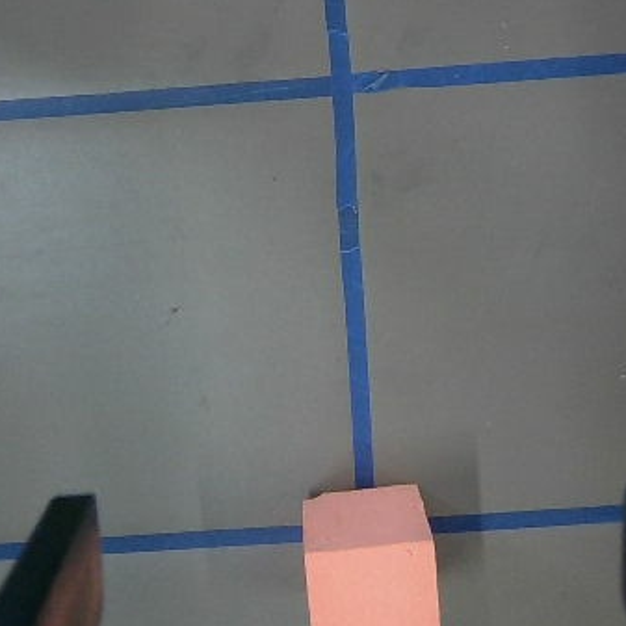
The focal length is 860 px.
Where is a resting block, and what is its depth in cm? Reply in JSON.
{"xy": [368, 537], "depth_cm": 41.3}
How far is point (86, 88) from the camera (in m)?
0.430
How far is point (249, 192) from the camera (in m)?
0.437
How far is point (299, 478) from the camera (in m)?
0.461
